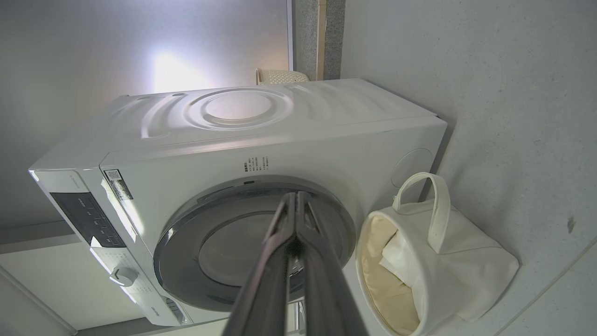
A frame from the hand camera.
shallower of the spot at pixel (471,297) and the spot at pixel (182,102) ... spot at pixel (471,297)
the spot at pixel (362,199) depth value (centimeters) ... 51.7
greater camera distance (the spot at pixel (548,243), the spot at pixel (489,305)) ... spot at pixel (489,305)
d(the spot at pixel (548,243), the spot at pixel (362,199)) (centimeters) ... 30.2
